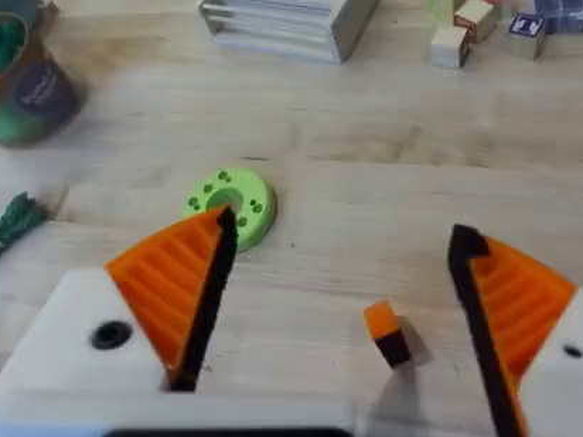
Of the point at (132, 103) and the point at (462, 193), the more distant from the viewpoint is the point at (132, 103).
The depth of the point at (285, 105) is 56.1 cm.
distance from the bucket at (26, 102) to the point at (132, 103) is roughly 11.0 cm
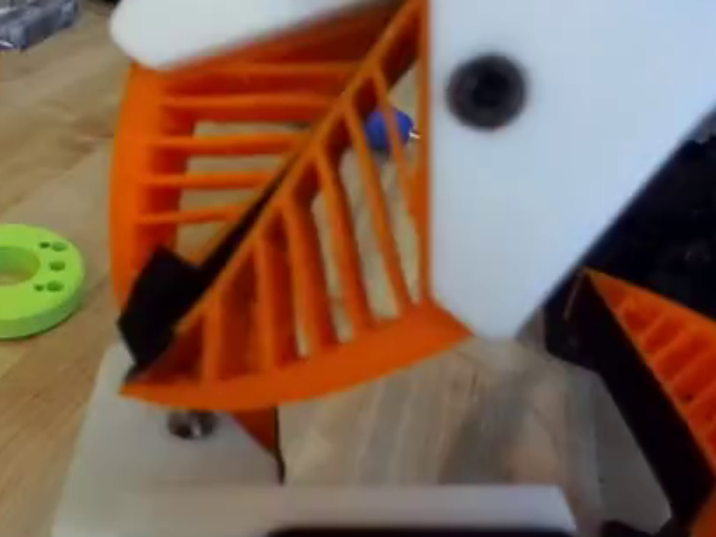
Of the point at (629, 438) and the point at (137, 118), the more distant from the viewpoint is the point at (629, 438).
The depth of the point at (342, 508) is 8.6 cm.
distance from the point at (401, 216) to the point at (629, 438) is roughly 23.9 cm
